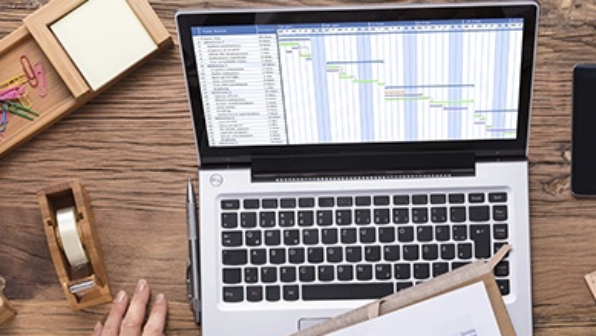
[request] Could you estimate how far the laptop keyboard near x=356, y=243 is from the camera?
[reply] Maybe 1398 mm.
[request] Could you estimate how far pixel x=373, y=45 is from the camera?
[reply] Maybe 1334 mm.
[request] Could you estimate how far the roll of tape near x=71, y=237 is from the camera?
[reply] Maybe 1378 mm.
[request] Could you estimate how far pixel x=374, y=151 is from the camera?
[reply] Maybe 1391 mm.
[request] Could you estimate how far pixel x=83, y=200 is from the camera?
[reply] Maybe 1385 mm.
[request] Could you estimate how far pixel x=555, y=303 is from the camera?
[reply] Maybe 1402 mm.
